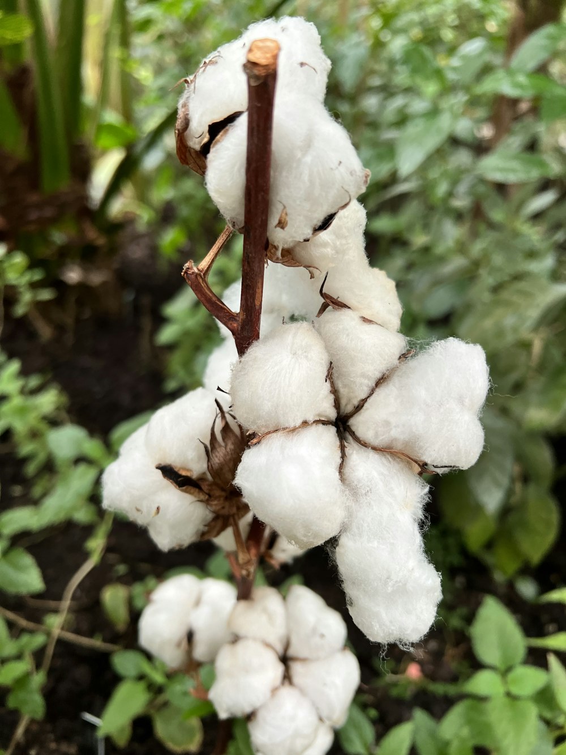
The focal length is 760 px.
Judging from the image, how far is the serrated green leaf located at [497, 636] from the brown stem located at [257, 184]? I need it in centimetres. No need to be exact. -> 27 cm
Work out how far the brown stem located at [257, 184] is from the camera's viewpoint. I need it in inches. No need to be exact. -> 9 in
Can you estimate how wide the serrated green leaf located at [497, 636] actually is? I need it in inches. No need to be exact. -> 1 in
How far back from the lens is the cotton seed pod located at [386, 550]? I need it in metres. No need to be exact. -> 0.23 m
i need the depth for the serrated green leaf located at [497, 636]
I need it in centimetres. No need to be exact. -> 38 cm
